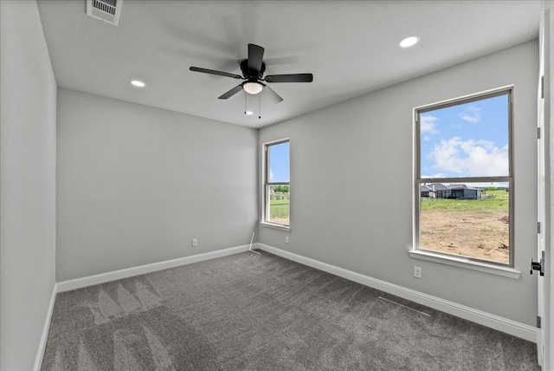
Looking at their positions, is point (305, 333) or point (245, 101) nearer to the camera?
point (305, 333)

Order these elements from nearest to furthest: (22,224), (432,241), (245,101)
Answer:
(22,224) → (432,241) → (245,101)

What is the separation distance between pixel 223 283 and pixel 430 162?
10.0 feet

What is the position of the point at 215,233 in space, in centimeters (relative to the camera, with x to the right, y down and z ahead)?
(-117, 91, 449)

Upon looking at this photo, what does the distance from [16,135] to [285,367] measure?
2240mm

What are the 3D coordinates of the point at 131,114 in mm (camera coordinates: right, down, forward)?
(-2212, -1070, 3590)

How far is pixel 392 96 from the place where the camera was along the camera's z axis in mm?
2986

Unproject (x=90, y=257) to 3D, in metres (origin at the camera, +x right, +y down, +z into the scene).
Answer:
(-2.54, 0.98, 3.22)

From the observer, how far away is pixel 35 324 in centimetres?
171

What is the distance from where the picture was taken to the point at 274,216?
16.5 feet

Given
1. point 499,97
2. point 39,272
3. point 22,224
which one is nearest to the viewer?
point 22,224

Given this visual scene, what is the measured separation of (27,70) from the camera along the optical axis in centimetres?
150

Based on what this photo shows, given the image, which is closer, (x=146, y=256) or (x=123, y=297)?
(x=123, y=297)

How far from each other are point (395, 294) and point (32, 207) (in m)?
3.58

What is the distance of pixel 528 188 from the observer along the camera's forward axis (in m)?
2.08

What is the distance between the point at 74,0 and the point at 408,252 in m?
3.84

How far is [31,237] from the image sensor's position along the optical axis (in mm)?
1598

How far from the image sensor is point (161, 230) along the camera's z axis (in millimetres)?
3848

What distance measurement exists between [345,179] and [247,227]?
239 centimetres

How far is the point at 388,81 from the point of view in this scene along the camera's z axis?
288 cm

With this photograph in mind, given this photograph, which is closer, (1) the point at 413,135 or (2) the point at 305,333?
(2) the point at 305,333

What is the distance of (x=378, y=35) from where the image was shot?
79.2 inches

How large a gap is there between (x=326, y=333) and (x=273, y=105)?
3.06 m
